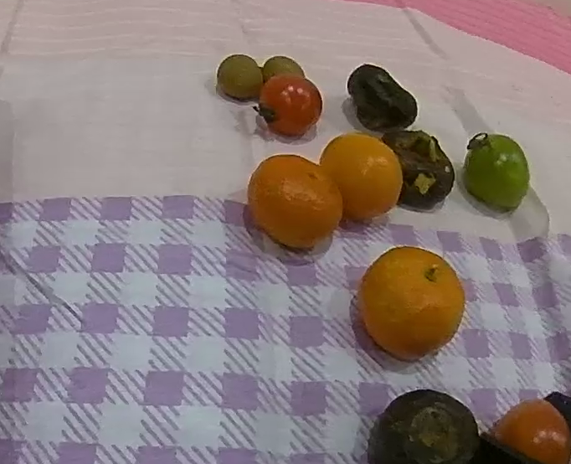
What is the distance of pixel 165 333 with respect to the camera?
174 mm

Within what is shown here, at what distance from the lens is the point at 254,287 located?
195 mm

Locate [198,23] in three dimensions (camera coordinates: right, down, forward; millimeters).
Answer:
(-48, -142, 326)

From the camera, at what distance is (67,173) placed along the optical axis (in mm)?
215

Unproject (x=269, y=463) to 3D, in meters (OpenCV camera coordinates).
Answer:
(-0.003, 0.073, 0.153)

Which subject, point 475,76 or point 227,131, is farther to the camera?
point 475,76

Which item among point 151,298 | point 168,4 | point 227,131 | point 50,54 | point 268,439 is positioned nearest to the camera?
point 268,439

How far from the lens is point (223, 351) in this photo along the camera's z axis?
0.573ft

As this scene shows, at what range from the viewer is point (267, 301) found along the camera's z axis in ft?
0.633

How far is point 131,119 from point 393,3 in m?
0.280

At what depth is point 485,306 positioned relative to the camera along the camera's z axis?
21.9 centimetres

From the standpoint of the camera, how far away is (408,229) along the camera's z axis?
23.7cm

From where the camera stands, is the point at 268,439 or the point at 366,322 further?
the point at 366,322

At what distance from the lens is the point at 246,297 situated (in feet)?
0.627

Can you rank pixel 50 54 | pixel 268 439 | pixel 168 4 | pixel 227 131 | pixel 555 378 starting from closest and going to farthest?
pixel 268 439
pixel 555 378
pixel 227 131
pixel 50 54
pixel 168 4

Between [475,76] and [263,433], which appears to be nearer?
[263,433]

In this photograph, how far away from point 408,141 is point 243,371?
0.137 m

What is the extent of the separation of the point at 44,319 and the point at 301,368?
0.094 meters

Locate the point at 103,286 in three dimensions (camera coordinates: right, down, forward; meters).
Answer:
(-0.067, 0.019, 0.181)

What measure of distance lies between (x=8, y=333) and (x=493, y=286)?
0.681 feet

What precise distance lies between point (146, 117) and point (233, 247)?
0.299 ft

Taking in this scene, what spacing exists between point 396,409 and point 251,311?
0.063 meters

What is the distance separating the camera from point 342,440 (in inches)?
6.48
